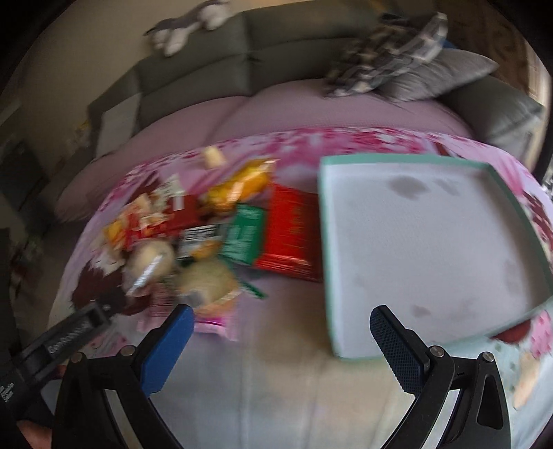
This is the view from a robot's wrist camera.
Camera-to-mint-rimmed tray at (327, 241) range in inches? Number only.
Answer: 7.1
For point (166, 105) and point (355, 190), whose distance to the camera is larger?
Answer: point (166, 105)
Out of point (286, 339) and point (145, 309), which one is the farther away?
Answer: point (145, 309)
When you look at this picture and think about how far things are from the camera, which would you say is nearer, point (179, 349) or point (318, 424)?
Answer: point (179, 349)
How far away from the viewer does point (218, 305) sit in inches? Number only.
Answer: 6.3
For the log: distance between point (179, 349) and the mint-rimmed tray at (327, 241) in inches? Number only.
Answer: 5.6
